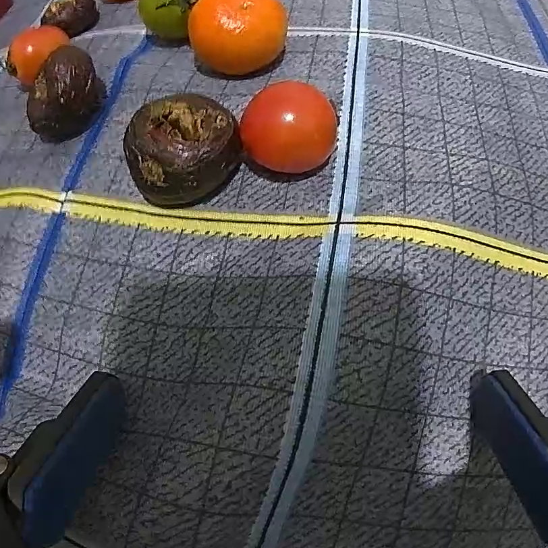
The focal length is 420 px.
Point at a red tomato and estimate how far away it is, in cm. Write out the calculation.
Pixel: (289, 126)
Endpoints: (239, 122), (336, 132)
Size in pixels = √((336 − 239)² + (132 − 122)²) = 98 px
Physical size ≈ 3.1 cm
Distance = focal length × physical size / size in pixels = 420 × 3.1 / 98 = 13.3 cm
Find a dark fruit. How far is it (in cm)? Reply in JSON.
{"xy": [179, 148], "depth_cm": 12.2}
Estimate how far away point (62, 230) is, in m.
0.134
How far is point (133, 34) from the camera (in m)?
0.182
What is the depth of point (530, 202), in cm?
13.6
